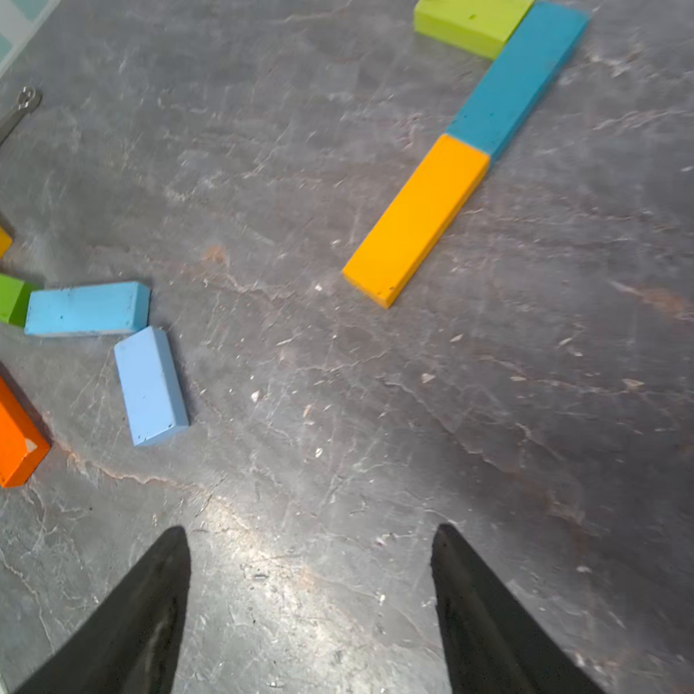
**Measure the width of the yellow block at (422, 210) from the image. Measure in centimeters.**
3.1 centimeters

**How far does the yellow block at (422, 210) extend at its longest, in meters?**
0.091 meters

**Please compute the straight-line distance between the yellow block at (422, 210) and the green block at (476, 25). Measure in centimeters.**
11.2 centimeters

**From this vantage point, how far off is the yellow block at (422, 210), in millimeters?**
204 millimeters

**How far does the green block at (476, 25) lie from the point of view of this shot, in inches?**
8.7 inches

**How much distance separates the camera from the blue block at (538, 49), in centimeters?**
20.7 centimeters

